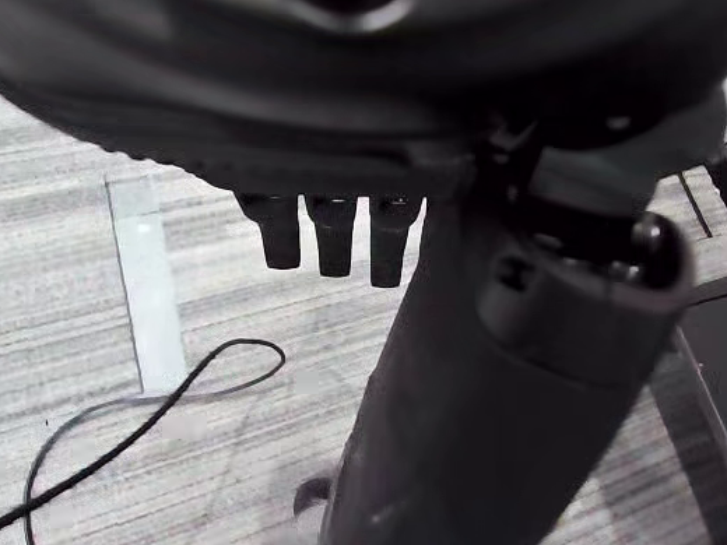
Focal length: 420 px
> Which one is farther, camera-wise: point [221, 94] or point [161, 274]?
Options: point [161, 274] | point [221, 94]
point [161, 274]
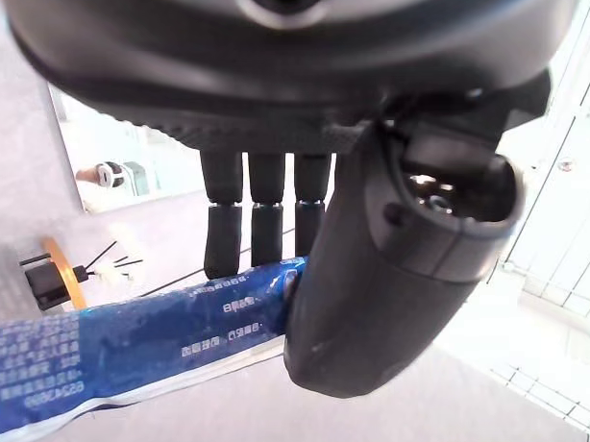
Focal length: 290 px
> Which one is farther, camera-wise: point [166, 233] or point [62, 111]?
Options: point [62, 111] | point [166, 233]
point [166, 233]
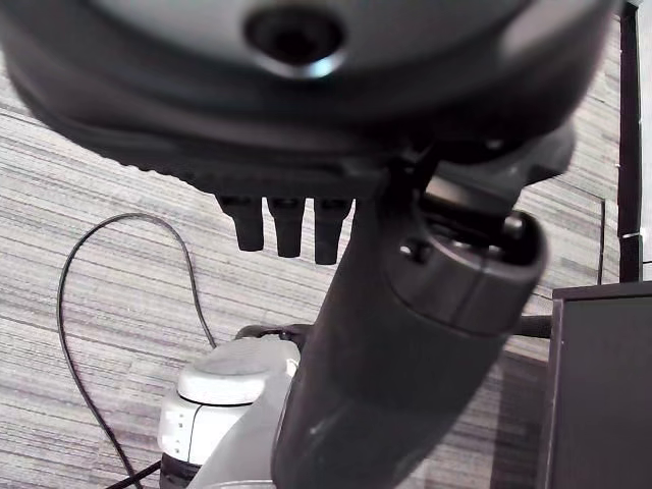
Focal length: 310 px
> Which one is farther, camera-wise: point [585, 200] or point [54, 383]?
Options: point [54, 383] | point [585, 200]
point [585, 200]
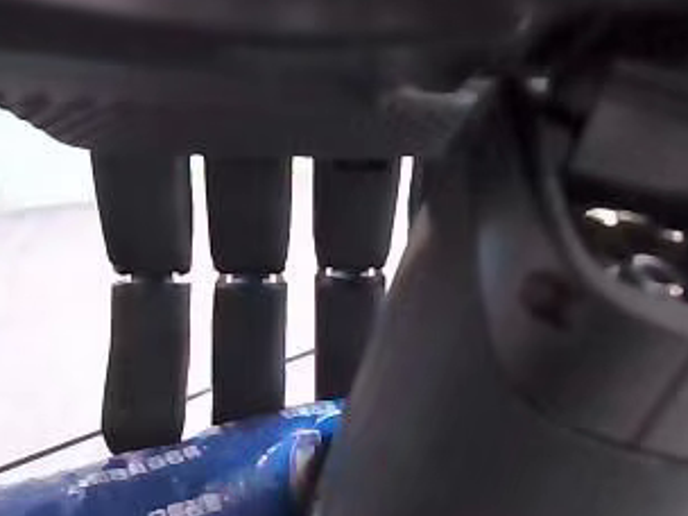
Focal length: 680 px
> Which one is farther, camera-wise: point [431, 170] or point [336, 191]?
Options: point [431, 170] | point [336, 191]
point [336, 191]
